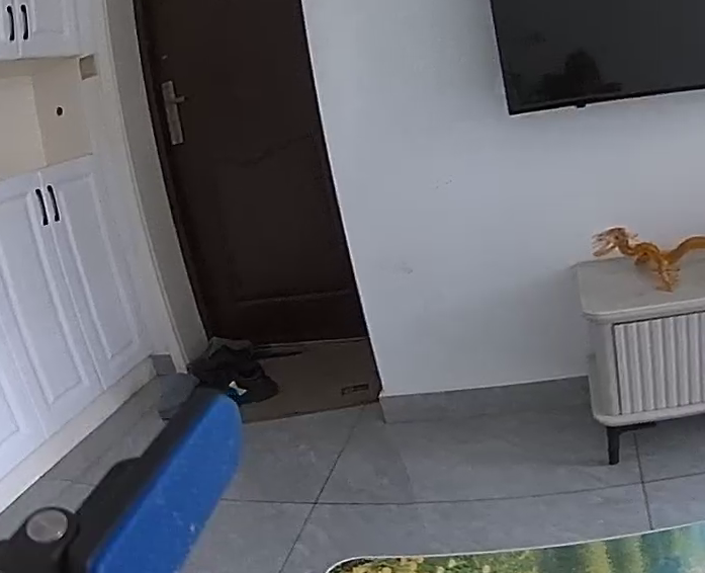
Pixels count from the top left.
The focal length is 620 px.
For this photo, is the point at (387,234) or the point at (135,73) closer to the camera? The point at (387,234)
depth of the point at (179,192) Around 254 cm
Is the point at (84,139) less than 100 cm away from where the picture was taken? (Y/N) N
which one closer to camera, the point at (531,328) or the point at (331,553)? The point at (331,553)
